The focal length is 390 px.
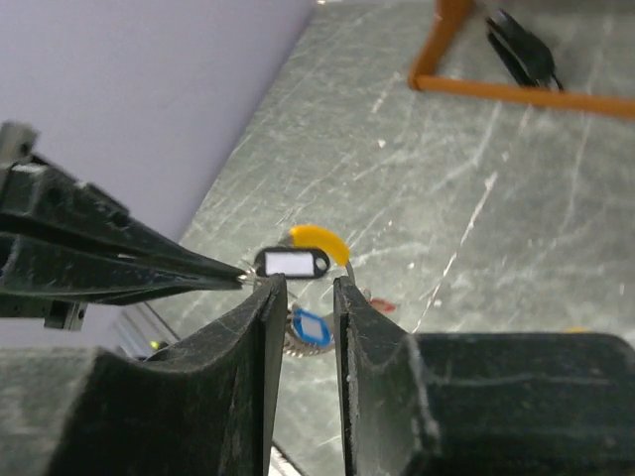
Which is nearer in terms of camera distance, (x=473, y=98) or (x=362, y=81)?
(x=473, y=98)

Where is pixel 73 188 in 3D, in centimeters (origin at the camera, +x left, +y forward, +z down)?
(10.5, 16.1, -1.9)

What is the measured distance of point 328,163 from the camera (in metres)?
0.634

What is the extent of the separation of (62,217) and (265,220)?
1.659ft

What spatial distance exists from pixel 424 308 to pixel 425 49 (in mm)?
372

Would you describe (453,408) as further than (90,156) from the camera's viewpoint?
No

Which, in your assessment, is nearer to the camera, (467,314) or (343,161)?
(467,314)

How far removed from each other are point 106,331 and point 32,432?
2.868 feet

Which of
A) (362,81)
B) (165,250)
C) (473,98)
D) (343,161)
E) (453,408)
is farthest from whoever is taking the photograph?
(362,81)

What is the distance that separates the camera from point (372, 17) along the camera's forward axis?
2.337ft

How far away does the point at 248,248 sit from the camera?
0.659 m

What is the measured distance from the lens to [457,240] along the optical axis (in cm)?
47.4

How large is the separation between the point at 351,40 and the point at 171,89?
0.342m

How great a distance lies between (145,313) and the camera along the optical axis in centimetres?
73.9

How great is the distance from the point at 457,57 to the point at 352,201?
266mm

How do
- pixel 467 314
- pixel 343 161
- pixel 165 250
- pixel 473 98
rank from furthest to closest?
pixel 343 161 > pixel 473 98 > pixel 467 314 > pixel 165 250

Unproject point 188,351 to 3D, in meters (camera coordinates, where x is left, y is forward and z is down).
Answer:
(0.026, 0.073, 0.022)

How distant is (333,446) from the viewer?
18.18 inches

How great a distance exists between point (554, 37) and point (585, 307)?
14.00 inches

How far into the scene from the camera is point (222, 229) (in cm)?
71.4

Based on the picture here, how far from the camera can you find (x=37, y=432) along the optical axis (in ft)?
0.098

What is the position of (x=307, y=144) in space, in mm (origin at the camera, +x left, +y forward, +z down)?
(31, 678, -158)

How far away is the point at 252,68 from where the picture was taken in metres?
0.799
